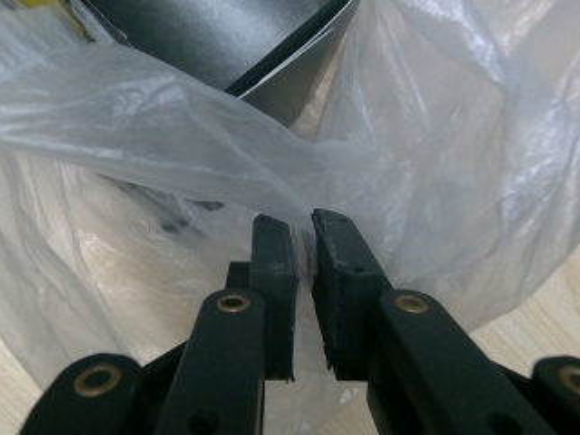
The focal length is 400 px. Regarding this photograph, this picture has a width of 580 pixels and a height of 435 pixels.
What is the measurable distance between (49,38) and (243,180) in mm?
69

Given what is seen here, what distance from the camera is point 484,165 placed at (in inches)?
5.24

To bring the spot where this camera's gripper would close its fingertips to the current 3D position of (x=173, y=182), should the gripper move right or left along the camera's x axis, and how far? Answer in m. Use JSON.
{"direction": "left", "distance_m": 0.032}

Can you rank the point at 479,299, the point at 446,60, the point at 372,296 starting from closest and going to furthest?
1. the point at 372,296
2. the point at 479,299
3. the point at 446,60

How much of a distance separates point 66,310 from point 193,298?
31 mm

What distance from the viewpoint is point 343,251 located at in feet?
0.276

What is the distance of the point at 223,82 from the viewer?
10.5 cm

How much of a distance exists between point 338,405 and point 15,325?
82 millimetres

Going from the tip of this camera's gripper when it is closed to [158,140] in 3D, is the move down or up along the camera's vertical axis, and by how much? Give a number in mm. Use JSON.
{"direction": "up", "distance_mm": 27}

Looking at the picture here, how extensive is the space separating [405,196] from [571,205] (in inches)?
2.13

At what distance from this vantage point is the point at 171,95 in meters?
0.102

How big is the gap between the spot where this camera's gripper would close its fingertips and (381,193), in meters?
0.030

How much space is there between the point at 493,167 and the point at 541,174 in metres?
0.016

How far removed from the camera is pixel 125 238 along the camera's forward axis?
98 mm

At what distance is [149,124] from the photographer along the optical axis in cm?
10.2

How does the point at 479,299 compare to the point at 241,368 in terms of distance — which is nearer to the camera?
the point at 241,368

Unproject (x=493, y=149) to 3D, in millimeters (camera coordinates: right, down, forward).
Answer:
(68, -23, 135)

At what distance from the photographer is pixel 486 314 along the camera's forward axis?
4.62 inches

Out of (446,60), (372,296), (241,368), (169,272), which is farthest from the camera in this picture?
(446,60)

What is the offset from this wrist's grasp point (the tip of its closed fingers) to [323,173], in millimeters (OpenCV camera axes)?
(8, -20, 5)

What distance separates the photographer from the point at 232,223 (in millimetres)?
101

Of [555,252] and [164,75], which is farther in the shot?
[555,252]

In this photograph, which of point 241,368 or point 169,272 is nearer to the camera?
point 241,368

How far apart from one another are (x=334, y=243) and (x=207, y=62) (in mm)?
60

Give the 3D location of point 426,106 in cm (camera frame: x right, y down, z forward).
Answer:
(4.5, -3.7, 13.3)

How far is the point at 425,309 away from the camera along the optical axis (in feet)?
0.236

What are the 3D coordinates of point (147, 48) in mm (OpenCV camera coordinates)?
(-38, -45, 102)
